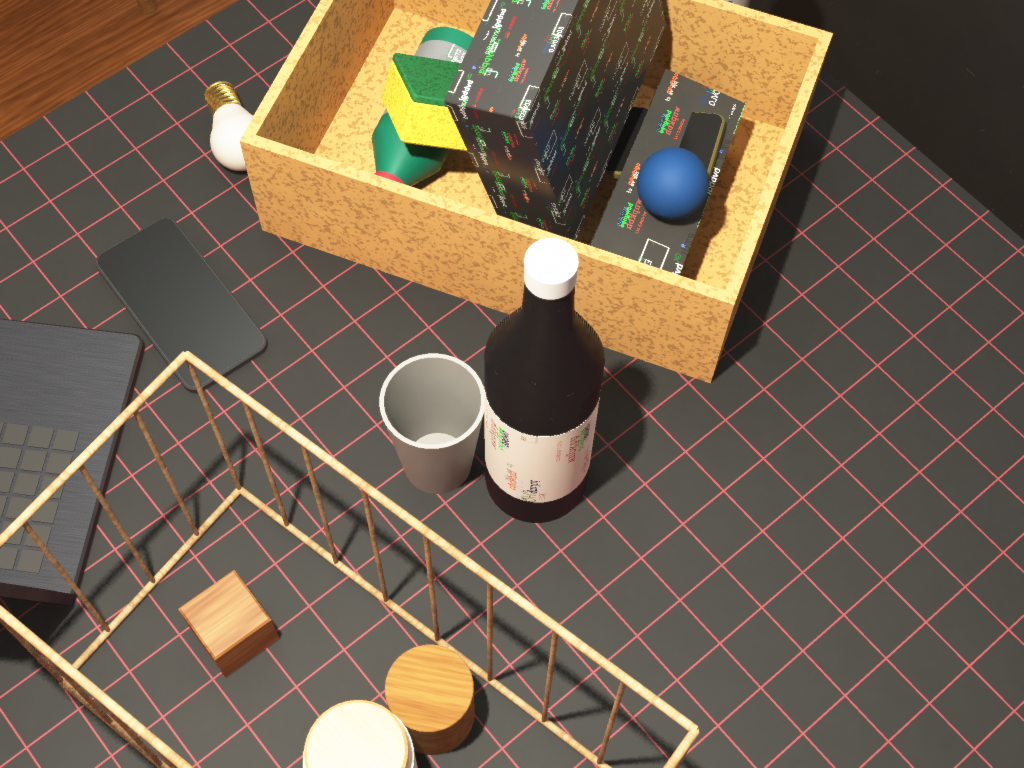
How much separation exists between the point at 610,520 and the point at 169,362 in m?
0.36

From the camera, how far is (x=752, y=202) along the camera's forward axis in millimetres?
1181

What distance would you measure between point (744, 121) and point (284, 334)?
42.7cm

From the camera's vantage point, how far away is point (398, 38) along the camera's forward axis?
1.25 meters

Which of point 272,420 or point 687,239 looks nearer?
point 272,420

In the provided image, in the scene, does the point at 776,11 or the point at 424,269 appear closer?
the point at 424,269

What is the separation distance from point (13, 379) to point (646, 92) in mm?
567

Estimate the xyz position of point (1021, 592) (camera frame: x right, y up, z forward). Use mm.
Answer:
(366, -150, 1035)

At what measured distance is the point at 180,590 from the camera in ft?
3.37

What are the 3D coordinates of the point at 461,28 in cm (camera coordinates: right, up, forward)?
(-4.4, 31.1, 125.9)

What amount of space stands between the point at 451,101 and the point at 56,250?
400mm

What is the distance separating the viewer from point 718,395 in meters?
1.10

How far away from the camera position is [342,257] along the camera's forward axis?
3.789 feet

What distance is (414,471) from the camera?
1.02 m

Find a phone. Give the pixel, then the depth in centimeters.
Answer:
(180, 301), 112.5 centimeters

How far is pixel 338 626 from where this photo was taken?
101.7 cm

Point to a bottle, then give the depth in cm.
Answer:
[542,392], 87.8 cm

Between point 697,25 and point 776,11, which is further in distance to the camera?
point 776,11

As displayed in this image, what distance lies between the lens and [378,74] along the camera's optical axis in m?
1.24
